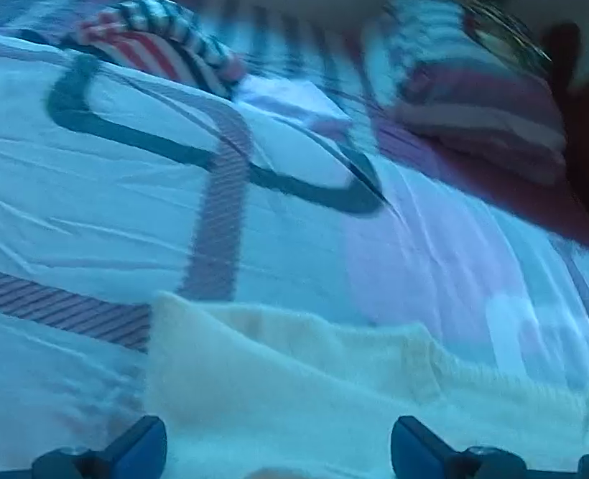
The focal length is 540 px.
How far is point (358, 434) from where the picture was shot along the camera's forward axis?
217mm

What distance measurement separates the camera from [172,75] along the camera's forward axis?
0.782 meters

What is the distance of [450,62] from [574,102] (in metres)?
0.565

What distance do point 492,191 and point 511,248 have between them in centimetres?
84.5

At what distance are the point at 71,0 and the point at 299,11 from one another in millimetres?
817

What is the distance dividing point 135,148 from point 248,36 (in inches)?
47.64

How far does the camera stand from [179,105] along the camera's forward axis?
0.389 meters

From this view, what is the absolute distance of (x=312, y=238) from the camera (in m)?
0.327

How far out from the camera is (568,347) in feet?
1.164

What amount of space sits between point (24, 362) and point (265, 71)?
115.4cm

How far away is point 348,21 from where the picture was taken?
1.788m

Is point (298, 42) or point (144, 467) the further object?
point (298, 42)

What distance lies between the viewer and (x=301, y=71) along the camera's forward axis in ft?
4.384

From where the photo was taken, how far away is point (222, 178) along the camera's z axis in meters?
0.339

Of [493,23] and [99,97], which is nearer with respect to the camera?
[99,97]

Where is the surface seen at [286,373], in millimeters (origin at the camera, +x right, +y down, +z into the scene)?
(-3, 58, 229)

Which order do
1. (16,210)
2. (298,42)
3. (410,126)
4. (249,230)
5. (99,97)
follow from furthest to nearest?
(298,42) → (410,126) → (99,97) → (249,230) → (16,210)

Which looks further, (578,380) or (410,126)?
(410,126)

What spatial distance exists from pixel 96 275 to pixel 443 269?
0.230m

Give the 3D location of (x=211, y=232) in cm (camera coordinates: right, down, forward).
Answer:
(-4.6, -0.4, 29.6)

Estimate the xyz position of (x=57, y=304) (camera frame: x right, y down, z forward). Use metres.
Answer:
(-0.104, 0.027, 0.217)

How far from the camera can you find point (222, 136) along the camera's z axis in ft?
1.232

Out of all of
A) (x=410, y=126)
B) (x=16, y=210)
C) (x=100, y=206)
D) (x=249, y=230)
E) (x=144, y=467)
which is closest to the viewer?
(x=144, y=467)
